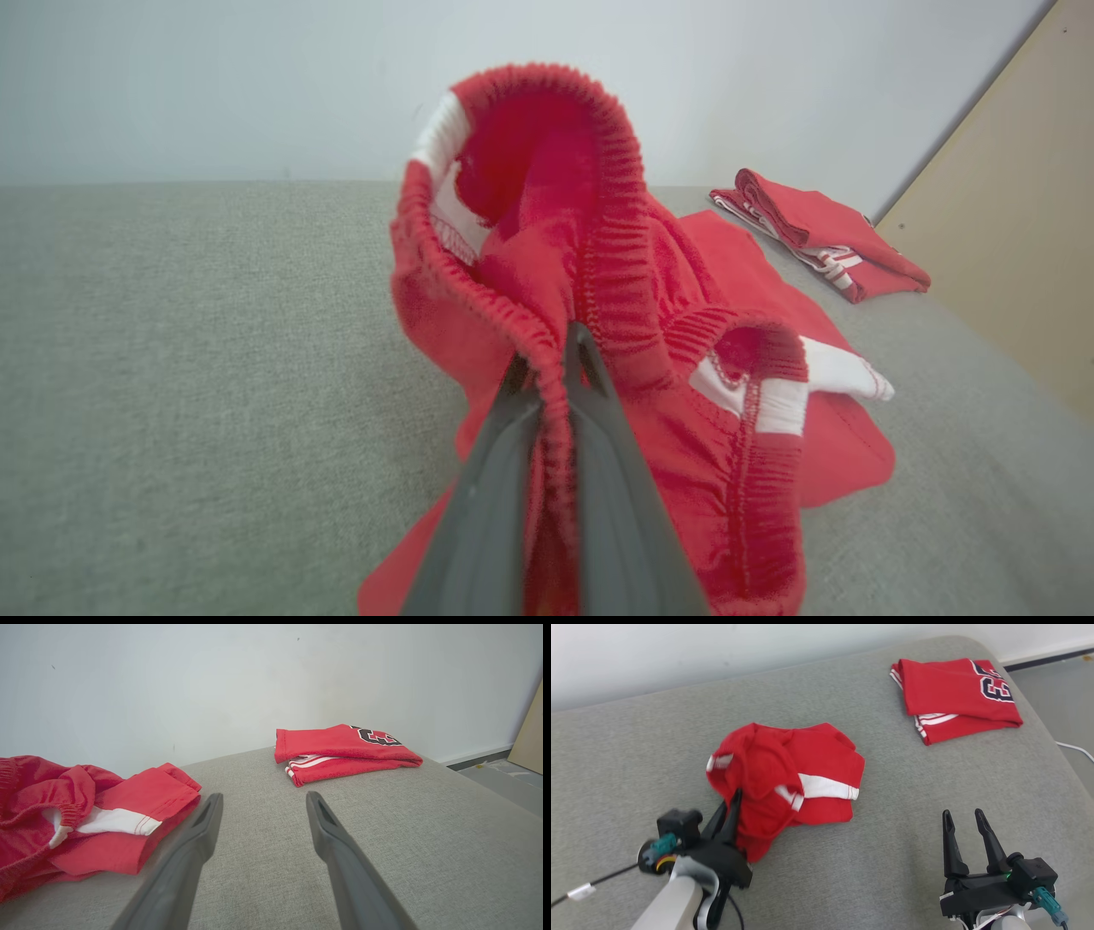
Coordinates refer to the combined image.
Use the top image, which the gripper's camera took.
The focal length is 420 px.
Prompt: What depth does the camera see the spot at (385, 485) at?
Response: 12.9 cm.

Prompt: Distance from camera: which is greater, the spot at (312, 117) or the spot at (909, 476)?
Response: The spot at (312, 117).

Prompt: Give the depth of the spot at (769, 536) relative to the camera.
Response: 12.8 cm.

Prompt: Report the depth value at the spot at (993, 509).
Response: 22.0 cm.

